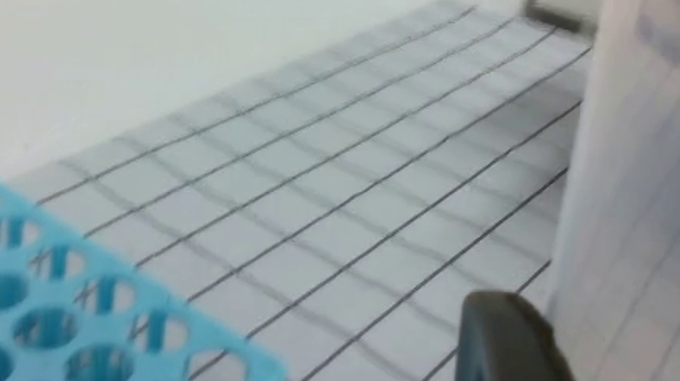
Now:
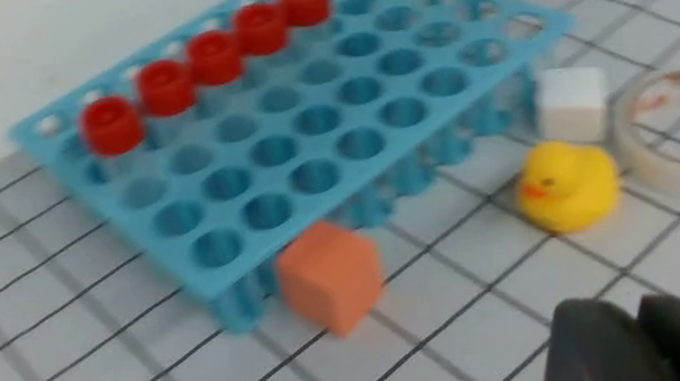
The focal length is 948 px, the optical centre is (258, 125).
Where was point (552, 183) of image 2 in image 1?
out of view
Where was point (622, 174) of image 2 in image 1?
out of view
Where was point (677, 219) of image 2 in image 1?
out of view
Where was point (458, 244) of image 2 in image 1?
out of view
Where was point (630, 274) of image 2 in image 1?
out of view
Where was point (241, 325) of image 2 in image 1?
out of view
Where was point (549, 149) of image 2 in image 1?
out of view
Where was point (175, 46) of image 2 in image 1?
out of view
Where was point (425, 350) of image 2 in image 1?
out of view
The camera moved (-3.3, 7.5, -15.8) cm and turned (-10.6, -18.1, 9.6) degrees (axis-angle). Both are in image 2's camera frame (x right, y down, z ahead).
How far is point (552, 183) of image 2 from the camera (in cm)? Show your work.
Same point in image 1: out of view, so can't triangulate
Depth by eye ≈ 45.2 cm
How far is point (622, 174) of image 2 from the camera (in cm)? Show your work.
Same point in image 1: out of view, so can't triangulate
Depth by eye ≈ 49.2 cm
